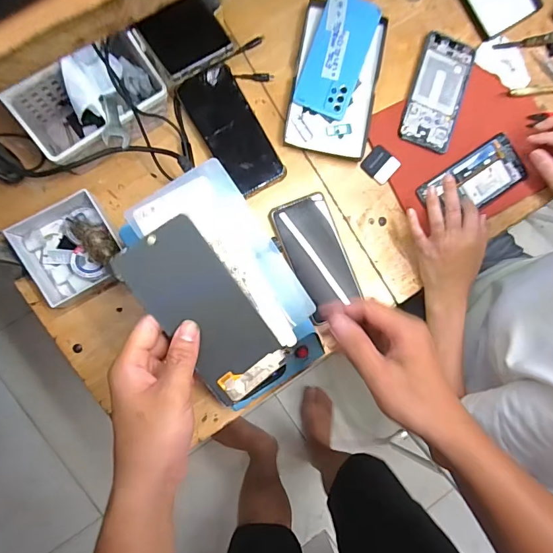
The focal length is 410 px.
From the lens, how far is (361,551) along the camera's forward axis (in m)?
0.567

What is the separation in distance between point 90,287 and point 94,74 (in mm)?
230

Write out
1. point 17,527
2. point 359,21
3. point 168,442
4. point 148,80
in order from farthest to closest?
1. point 17,527
2. point 359,21
3. point 148,80
4. point 168,442

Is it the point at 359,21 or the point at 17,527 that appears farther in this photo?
the point at 17,527

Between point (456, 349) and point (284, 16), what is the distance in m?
0.492

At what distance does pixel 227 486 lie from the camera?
113.5cm

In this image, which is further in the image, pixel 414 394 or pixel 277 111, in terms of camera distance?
pixel 277 111

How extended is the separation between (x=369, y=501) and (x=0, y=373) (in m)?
1.078

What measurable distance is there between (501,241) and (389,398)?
56.8 centimetres

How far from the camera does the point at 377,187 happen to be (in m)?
0.563

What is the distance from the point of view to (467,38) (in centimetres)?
57.2

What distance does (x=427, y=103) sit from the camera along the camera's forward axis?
56.4 cm

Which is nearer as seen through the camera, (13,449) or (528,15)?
(528,15)

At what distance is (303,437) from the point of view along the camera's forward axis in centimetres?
120.7

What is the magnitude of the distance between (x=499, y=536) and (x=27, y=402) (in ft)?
4.157

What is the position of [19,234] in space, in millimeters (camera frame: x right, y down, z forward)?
(-299, -48, 496)

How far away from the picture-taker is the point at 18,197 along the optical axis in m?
0.510

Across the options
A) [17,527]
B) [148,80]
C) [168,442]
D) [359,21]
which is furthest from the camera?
[17,527]

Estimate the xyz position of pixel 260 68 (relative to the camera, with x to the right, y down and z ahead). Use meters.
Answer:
(-0.019, -0.268, 0.549)

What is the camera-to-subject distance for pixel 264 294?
16.28 inches

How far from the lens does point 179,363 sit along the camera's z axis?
1.057ft

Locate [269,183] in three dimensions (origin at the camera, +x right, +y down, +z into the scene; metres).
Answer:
(-0.008, -0.120, 0.543)
